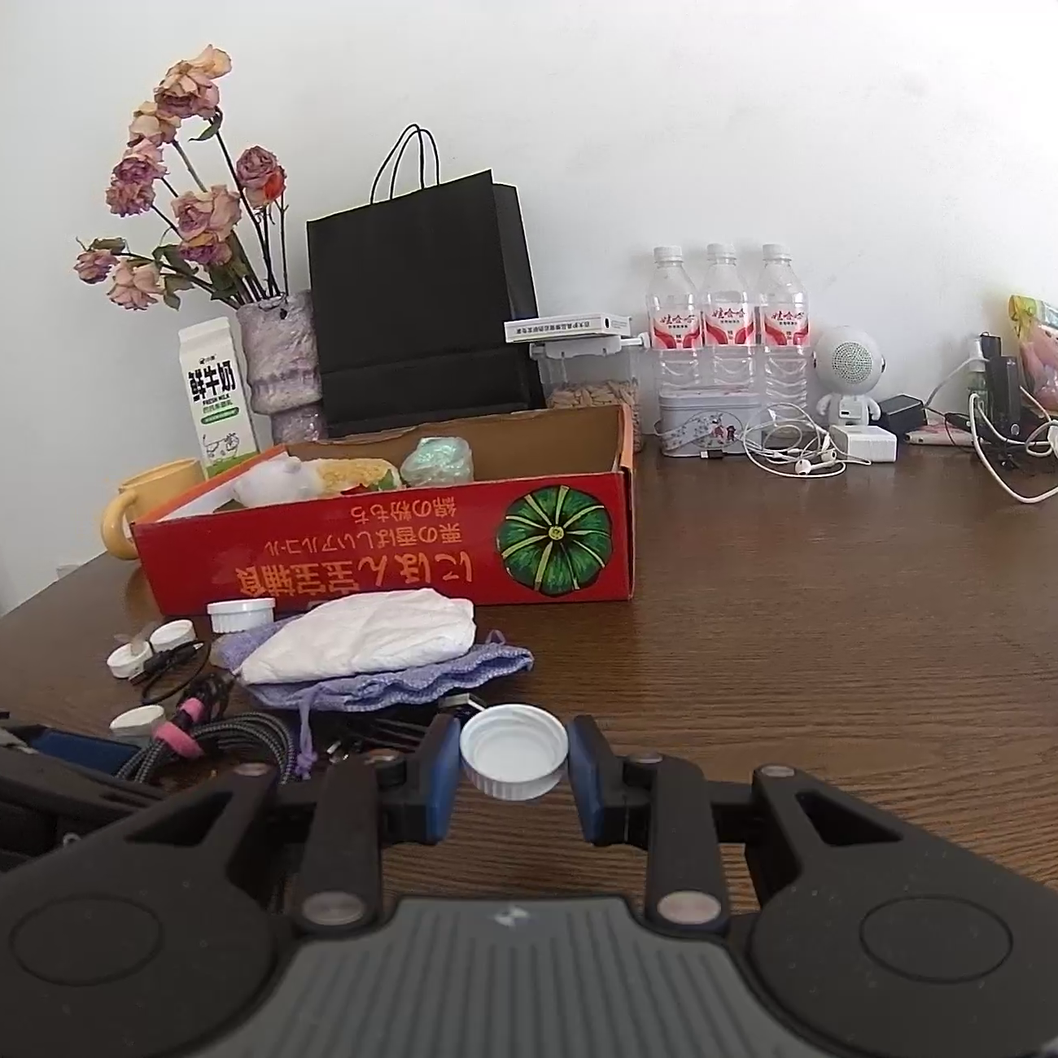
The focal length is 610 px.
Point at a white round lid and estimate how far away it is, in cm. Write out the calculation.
Position in the image: (514, 747)
Edges: (513, 704), (513, 800)
Size in the image = 800 - 704 = 96 px
Actual size ≈ 2.1 cm
Distance = focal length × actual size / size in the image = 610 × 2.1 / 96 = 13.3 cm
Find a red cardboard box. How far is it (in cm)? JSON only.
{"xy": [542, 526], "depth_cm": 30.4}
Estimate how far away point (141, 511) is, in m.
0.511
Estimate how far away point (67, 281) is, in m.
0.831
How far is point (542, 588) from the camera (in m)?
0.321
